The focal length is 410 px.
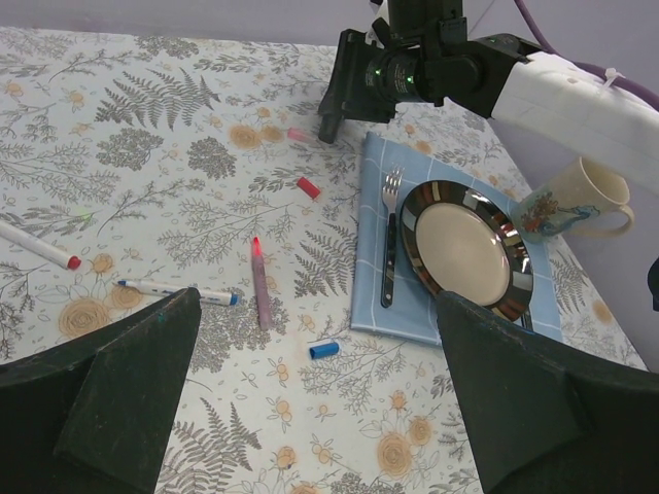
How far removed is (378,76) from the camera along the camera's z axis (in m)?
0.46

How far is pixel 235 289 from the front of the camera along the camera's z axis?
42.5cm

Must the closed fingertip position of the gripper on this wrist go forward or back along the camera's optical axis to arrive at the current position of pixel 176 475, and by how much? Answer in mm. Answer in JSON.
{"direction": "forward", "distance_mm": 182}

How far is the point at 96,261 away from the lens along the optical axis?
38.2 centimetres

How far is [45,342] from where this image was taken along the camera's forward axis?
1.107 feet

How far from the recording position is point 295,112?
579 millimetres

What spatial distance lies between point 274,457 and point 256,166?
0.33 metres

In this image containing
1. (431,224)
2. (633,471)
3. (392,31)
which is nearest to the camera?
(633,471)

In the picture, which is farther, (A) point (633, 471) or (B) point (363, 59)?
(B) point (363, 59)

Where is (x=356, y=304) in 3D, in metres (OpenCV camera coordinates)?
(0.041, 0.062, 0.467)

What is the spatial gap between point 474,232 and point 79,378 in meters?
0.59

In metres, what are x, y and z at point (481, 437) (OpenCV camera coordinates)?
(0.044, 0.051, 0.109)

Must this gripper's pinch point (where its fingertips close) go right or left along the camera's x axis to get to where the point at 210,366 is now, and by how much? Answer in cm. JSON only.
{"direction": "left", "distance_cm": 10.3}

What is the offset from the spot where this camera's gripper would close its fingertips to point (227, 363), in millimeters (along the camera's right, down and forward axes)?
(-89, 91, 238)

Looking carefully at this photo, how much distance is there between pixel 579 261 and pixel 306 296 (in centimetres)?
54.6

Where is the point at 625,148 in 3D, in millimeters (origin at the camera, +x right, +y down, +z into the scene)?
(239, -80, 314)

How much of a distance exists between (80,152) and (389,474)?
46.2cm

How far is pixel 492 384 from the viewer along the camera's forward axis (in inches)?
4.02

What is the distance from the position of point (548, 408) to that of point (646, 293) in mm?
757

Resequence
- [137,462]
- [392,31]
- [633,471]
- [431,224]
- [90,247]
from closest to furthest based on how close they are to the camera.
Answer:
[633,471]
[137,462]
[90,247]
[392,31]
[431,224]

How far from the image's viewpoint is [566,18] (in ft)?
2.21

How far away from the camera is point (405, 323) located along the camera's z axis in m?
0.48

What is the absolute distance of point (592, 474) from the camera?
68 mm

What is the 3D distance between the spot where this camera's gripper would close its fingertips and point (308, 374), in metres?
0.29

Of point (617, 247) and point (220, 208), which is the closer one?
point (220, 208)

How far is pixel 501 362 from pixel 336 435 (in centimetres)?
33.9

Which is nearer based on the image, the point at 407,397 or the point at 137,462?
the point at 137,462
